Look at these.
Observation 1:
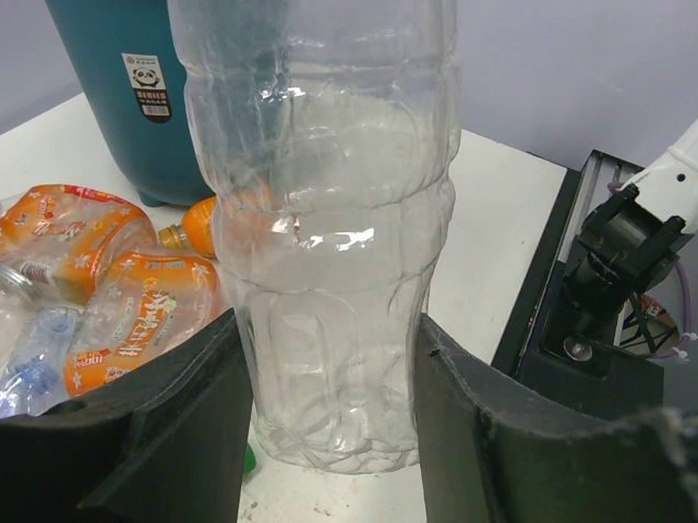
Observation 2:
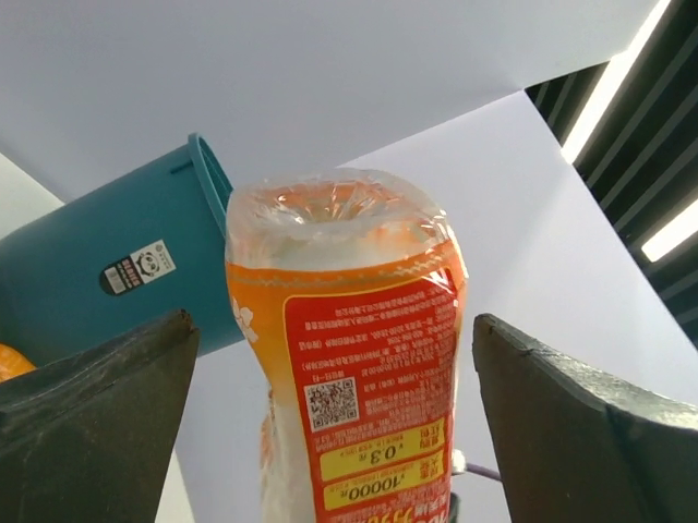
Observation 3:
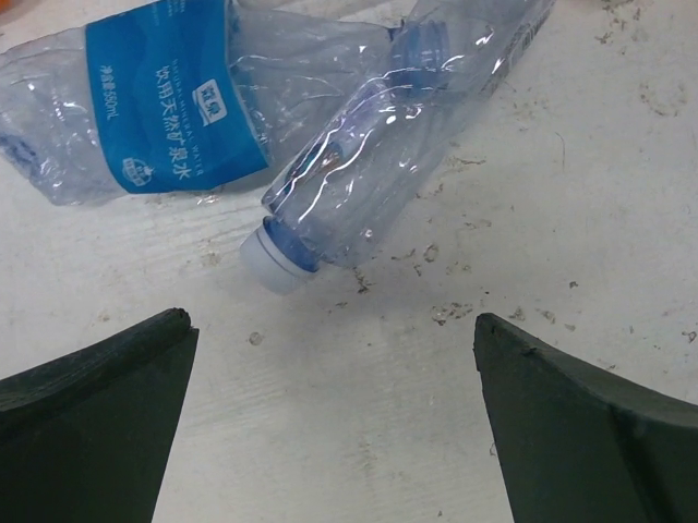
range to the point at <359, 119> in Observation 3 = 18.7 centimeters.
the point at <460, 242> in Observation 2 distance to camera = 92.8 centimeters.
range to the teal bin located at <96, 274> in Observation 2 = 43.3 centimeters.
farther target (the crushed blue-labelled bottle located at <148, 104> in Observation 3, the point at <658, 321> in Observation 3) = The point at <658, 321> in Observation 3.
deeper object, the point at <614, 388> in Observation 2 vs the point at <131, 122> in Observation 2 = The point at <131, 122> in Observation 2.
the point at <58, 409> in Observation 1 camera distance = 7.3 centimeters.
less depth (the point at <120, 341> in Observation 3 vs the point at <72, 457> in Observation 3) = The point at <72, 457> in Observation 3.
